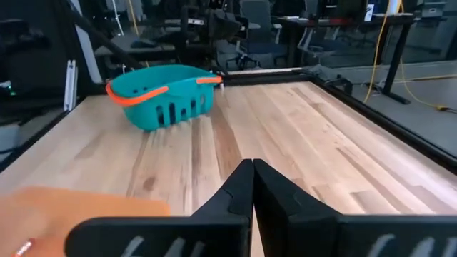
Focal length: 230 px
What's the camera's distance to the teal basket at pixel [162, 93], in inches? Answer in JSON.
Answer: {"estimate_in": 18.0}
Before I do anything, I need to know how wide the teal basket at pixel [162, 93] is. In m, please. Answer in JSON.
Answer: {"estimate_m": 0.219}
